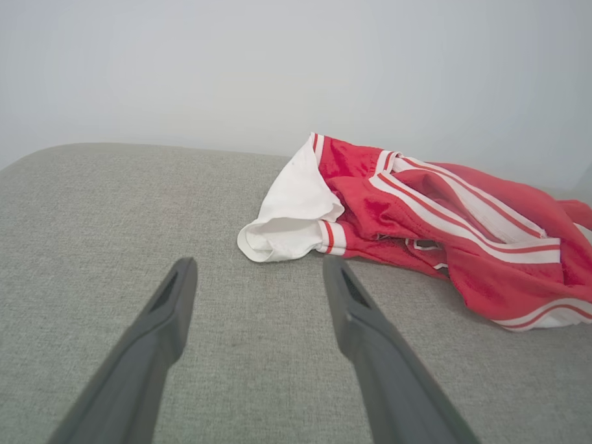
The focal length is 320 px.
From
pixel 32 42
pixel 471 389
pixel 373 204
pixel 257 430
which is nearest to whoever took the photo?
pixel 257 430

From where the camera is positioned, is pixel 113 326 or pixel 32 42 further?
pixel 32 42

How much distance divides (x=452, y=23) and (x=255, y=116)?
353 millimetres

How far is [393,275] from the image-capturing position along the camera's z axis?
0.863 feet

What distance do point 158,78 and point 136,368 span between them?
595 millimetres

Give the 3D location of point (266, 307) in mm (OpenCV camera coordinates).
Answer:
(-21, 61, 221)

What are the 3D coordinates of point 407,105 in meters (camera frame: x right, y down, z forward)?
(0.202, -0.211, 0.605)

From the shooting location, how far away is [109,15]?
483mm

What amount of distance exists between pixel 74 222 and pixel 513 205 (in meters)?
0.367

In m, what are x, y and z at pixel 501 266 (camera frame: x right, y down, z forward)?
(0.138, 0.030, 0.223)

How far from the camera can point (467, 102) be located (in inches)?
23.97

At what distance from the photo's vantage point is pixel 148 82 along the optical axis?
546mm

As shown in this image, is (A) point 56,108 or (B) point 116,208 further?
(A) point 56,108

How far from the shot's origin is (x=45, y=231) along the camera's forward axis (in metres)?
0.255

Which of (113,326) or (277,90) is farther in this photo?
(277,90)

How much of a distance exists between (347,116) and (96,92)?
0.460 m

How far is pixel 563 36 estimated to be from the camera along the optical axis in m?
0.556

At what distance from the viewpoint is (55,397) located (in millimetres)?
156

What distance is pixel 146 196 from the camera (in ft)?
1.021

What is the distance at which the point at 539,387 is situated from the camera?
20.7cm

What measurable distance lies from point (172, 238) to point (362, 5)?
477 mm

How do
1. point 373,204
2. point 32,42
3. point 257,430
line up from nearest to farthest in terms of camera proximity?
point 257,430 < point 373,204 < point 32,42

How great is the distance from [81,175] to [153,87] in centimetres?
28.0
